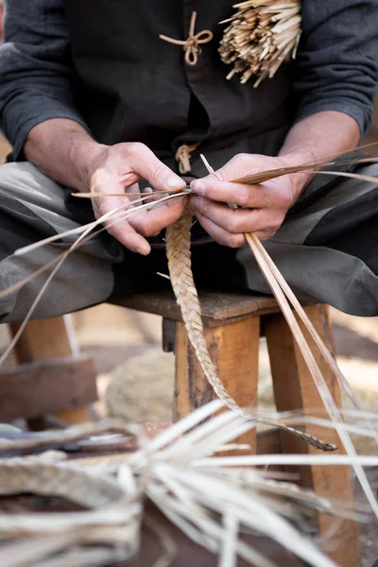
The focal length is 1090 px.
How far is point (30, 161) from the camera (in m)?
1.765
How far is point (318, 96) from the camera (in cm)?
173.3
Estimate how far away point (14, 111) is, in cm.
176.6
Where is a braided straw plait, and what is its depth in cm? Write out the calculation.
Location: (196, 322)
Edge pixels: (165, 231), (320, 449)
Size in pixels = sqrt((320 - 165)**2 + (449 - 231)**2) = 267 px
True size ~ 36.0 cm
Depth = focal length * true size / size in pixels = 1090 * 36.0 / 267 = 147.0 cm
